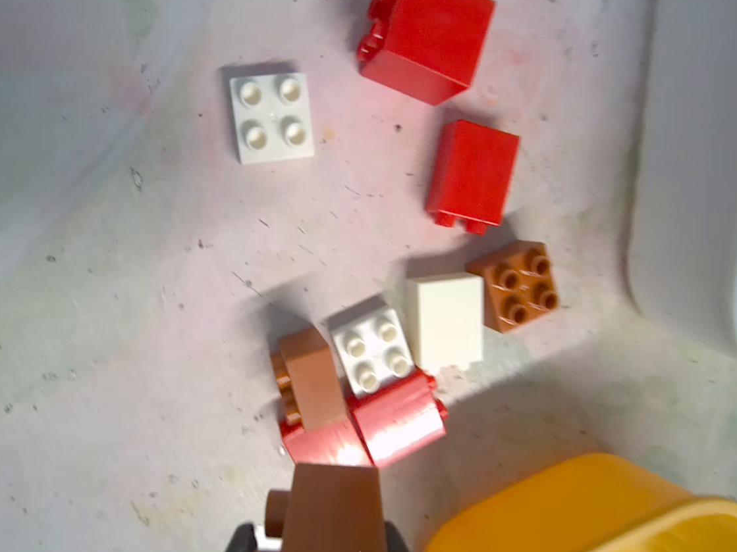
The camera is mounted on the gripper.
the spot at pixel (108,316) vs the spot at pixel (666,244) closest	the spot at pixel (108,316)
the spot at pixel (306,8) vs the spot at pixel (579,76) closest	the spot at pixel (306,8)
camera depth of the spot at pixel (360,55)	0.194 meters
the spot at pixel (306,8) to the spot at pixel (360,55) straight line	0.030 meters
the spot at pixel (467,120) observed depth	0.205 meters
the spot at pixel (464,284) distance to camera	0.213 meters
straight-line distance the spot at pixel (467,120) to the spot at pixel (464,284)	0.069 meters
